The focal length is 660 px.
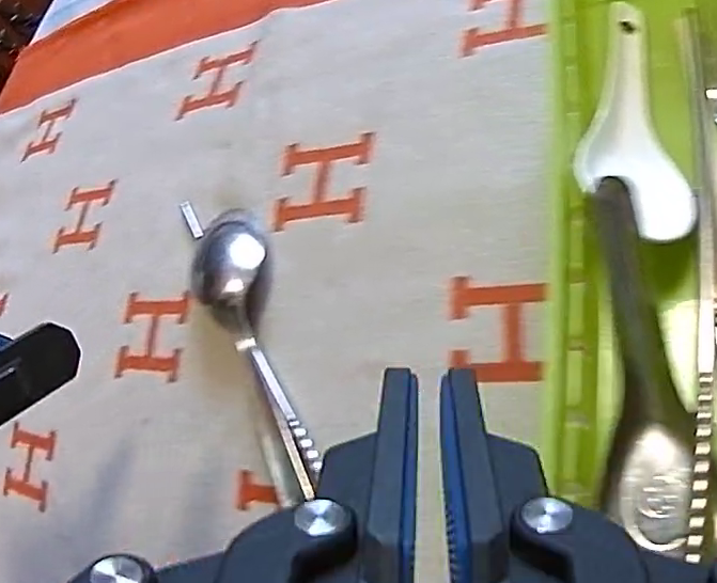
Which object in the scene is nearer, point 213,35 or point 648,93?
point 648,93

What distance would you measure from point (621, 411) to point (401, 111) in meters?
0.165

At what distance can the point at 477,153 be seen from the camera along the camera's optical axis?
9.99 inches

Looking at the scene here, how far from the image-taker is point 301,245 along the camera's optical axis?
0.917 feet

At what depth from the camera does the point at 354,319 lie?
25.4 centimetres

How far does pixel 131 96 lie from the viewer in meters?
0.396

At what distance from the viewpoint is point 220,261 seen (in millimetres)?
286

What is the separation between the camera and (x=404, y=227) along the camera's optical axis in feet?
0.845

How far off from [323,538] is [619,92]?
0.201m

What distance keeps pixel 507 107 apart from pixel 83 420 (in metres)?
0.252

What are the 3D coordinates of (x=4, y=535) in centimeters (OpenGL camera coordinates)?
(-20.0, -14.1, -31.2)

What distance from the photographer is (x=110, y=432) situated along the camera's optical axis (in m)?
0.297

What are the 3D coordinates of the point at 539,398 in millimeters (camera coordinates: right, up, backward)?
(59, -36, -208)

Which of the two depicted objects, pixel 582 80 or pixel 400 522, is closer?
pixel 400 522

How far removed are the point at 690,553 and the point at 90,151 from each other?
395 mm

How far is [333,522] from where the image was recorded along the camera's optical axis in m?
0.081

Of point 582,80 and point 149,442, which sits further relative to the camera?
point 149,442

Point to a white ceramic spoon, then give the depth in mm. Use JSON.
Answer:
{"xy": [619, 134], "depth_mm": 211}
